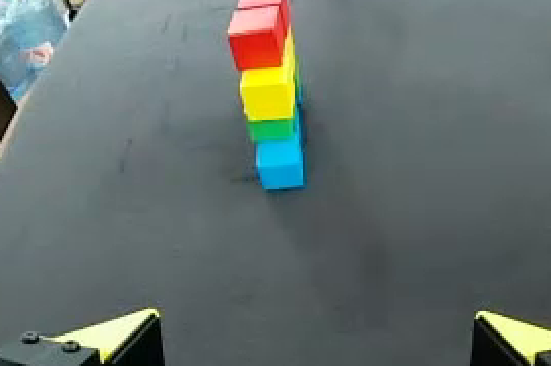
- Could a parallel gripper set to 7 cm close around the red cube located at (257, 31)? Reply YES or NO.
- YES
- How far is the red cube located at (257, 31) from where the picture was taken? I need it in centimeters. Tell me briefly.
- Roughly 25.1 cm.
